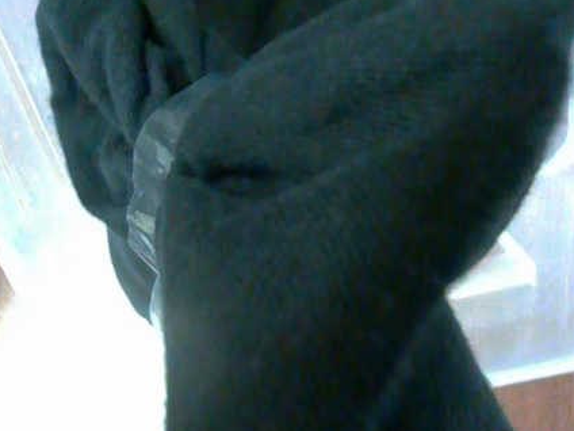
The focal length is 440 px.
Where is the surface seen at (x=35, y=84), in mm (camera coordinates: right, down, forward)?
(-143, -74, 237)

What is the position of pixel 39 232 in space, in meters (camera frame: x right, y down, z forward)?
(-0.160, 0.011, 0.271)

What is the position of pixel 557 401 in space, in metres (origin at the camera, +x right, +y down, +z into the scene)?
(0.205, 0.142, 0.352)

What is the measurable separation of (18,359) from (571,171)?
395 millimetres

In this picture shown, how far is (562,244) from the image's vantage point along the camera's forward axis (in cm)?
30.0

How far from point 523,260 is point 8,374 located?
375mm

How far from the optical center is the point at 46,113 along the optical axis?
24.3 cm

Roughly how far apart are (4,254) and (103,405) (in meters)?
0.140

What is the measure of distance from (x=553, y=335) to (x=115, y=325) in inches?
12.24

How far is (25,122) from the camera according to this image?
24.4cm

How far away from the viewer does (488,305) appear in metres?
0.315

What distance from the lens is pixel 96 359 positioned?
1.021 ft

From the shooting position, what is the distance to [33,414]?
0.327 meters

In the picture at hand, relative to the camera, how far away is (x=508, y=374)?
1.113 ft

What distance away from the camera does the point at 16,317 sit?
0.963 feet

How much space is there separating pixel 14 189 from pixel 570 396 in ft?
1.393

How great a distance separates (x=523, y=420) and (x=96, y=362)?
331 millimetres

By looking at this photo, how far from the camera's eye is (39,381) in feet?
1.035
